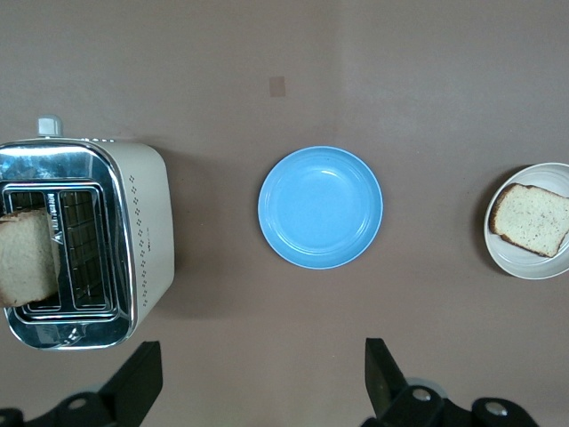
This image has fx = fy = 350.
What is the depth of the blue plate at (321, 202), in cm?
56.2
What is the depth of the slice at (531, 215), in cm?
57.0
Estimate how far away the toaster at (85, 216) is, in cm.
41.0
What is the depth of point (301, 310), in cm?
60.4
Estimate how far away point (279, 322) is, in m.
0.61
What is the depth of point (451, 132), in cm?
55.2
